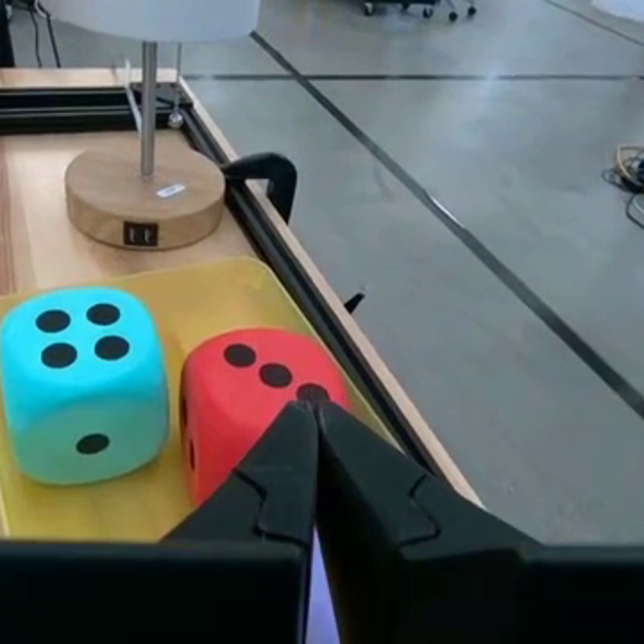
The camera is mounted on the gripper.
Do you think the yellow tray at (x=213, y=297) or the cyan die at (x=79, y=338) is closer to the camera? The cyan die.
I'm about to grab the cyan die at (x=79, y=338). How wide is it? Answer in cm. 7.8 cm.
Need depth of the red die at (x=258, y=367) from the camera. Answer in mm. 299 mm.
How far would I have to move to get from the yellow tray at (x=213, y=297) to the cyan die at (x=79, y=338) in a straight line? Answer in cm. 17.6 cm.
